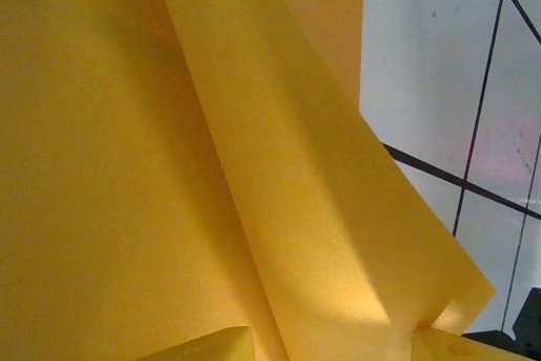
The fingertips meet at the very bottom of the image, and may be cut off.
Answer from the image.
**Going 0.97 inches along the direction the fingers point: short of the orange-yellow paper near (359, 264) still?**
No.

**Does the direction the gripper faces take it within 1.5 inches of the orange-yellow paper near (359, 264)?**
Yes.

